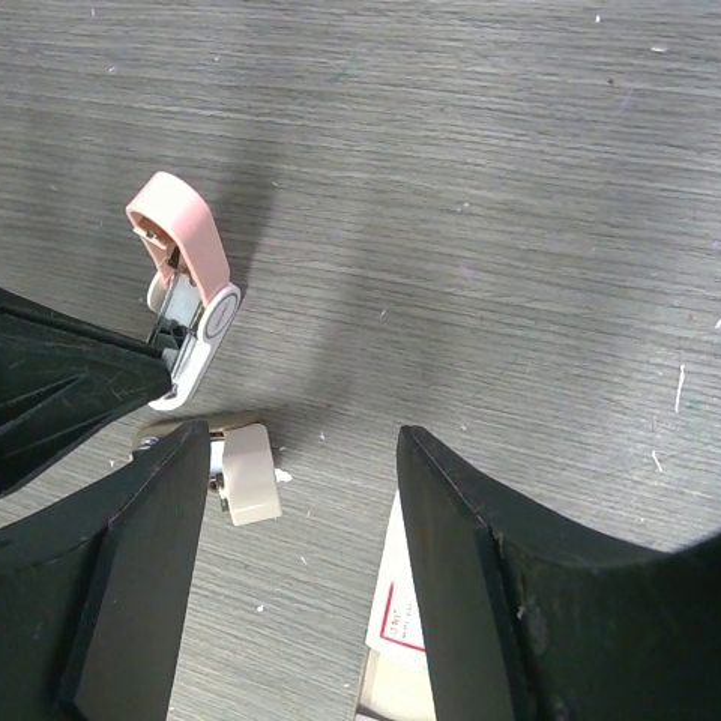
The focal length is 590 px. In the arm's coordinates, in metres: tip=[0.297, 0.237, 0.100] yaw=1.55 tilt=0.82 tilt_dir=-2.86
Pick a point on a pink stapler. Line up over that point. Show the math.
Pink stapler: at (193, 296)
Going straight down, the gripper lands at: (373, 391)
Gap right in the picture ≈ -0.067 m
Gap up in the picture ≈ 0.037 m
Picture right, in the arm's axes = (cos(yaw), sin(yaw)) = (cos(1.55), sin(1.55)) = (0.021, 1.000)
Picture up, in the arm's axes = (-sin(yaw), cos(yaw)) = (-1.000, 0.021)
Move = gap right · picture right + gap up · picture up = -0.067 · (0.021, 1.000) + 0.037 · (-1.000, 0.021) = (-0.038, -0.066) m
Goal = tip + move = (0.297, 0.237) + (-0.038, -0.066) = (0.259, 0.171) m
Length of the move = √((-0.038)² + (-0.066)²) = 0.076 m
Lined up before the move (within 0.02 m)? 0.076 ≥ 0.02, so no
